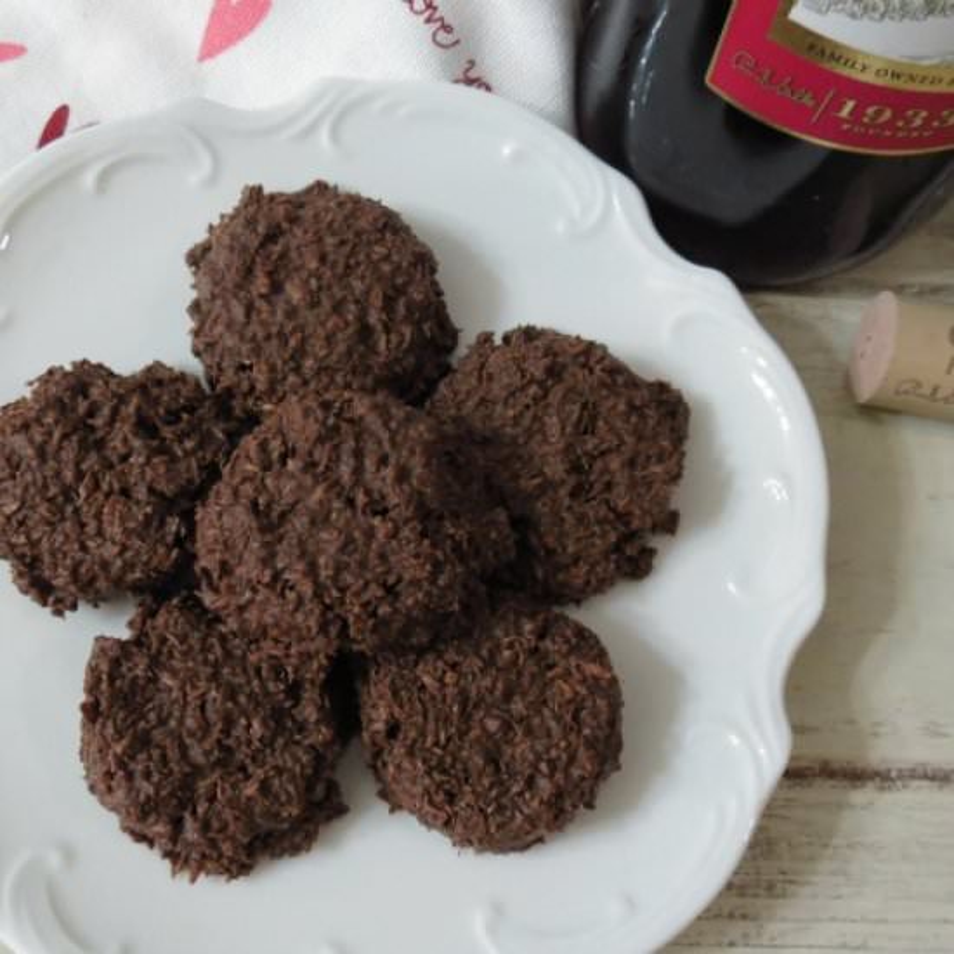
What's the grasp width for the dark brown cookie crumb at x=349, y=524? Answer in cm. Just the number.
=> 6.1
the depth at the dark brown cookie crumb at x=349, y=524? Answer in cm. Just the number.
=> 37.0
